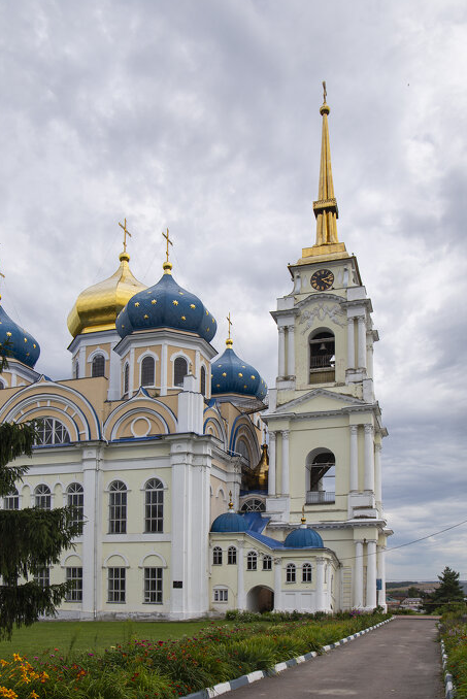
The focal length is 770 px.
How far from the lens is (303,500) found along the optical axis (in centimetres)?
3474

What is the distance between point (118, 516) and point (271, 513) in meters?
6.92

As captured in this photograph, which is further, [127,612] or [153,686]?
[127,612]

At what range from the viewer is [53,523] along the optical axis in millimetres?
12157

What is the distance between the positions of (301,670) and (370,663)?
2457 mm

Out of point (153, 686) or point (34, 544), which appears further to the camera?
point (34, 544)

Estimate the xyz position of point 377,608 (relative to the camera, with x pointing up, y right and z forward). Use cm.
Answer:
(-1146, 638, 3363)

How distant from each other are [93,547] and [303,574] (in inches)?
353

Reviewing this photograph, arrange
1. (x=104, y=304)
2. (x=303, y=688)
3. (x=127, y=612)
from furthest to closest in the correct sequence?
(x=104, y=304) > (x=127, y=612) > (x=303, y=688)

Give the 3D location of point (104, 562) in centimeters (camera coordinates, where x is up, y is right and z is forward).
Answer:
(-907, -549, 3254)

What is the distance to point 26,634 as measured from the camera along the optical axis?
2169cm

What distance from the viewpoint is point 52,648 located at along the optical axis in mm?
15586

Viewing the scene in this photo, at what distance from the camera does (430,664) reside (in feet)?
49.8

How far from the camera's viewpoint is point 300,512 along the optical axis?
113 feet

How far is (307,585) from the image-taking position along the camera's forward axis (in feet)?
99.5

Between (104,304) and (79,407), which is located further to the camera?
(104,304)

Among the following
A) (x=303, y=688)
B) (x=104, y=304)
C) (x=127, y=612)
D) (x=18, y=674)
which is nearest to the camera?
(x=18, y=674)

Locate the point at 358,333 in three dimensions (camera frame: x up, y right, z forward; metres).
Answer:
(0.75, 5.88, 36.03)

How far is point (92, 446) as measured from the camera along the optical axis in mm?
33129

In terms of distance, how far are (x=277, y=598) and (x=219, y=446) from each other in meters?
7.19

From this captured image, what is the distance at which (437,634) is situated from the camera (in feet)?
79.2

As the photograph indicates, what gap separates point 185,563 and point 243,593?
9.06 ft

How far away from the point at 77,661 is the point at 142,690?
103 cm
